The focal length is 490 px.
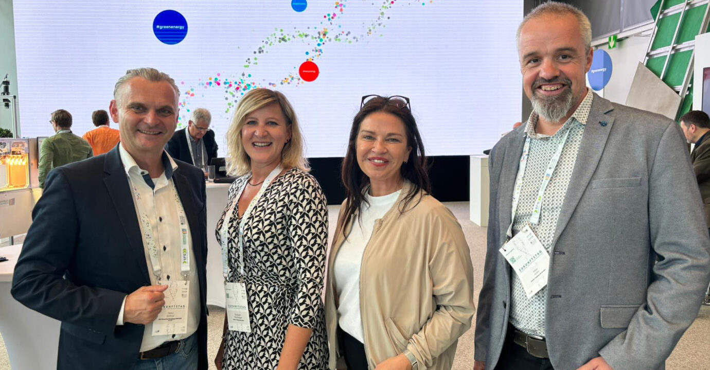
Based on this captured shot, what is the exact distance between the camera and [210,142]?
6875 mm

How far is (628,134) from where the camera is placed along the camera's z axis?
136 cm

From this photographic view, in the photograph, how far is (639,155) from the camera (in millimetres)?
1310

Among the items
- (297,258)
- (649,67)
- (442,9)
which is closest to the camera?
(297,258)

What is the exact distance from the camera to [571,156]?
1.44 meters

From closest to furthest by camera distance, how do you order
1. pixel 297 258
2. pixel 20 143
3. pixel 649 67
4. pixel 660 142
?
pixel 660 142 → pixel 297 258 → pixel 20 143 → pixel 649 67

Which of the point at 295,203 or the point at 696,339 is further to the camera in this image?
the point at 696,339

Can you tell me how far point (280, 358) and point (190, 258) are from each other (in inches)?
17.3

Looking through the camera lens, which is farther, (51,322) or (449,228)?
(51,322)

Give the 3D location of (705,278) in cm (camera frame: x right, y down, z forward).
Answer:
(90, 24, 125)

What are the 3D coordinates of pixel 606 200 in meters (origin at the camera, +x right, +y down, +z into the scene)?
(0.68, 0.04, 1.32)

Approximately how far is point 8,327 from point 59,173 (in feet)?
4.43

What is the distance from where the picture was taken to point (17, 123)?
331 inches

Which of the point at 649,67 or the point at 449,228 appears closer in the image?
the point at 449,228

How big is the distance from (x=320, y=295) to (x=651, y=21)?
813 cm

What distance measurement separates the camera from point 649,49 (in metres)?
7.53

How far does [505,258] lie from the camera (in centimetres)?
151

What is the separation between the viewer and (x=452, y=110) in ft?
30.4

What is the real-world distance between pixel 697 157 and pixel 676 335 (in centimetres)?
399

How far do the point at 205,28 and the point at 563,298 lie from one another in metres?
8.49

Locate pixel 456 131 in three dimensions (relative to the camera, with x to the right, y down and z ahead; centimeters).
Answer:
(194, -103, 938)

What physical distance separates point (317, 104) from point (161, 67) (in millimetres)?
2790

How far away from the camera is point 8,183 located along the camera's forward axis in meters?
5.17
